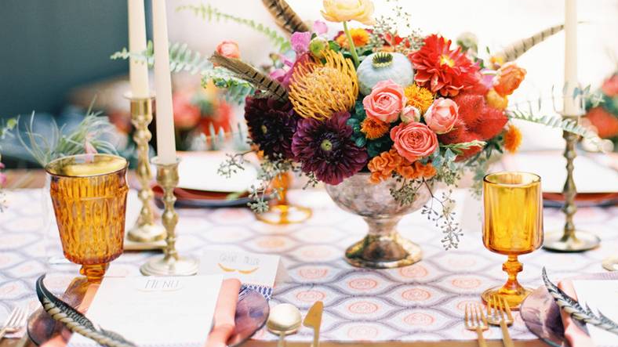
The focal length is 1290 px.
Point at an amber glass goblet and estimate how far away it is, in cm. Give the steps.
Location: (512, 226)
Edges: (510, 306), (514, 171)
Size in the image = sqrt((514 - 510)**2 + (306 - 171)**2) = 135 px
Real size ~ 14.3 cm
Distance = focal length * real size / size in the image = 1290 * 14.3 / 135 = 136.6 cm
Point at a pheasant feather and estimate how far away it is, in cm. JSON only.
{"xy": [607, 321], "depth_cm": 127.9}
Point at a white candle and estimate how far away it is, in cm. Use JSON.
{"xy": [161, 70], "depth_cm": 143.0}
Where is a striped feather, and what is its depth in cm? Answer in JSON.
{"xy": [85, 324], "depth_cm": 127.7}
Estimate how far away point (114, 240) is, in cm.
140.2
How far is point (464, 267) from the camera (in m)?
1.517
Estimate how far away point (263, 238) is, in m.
1.636
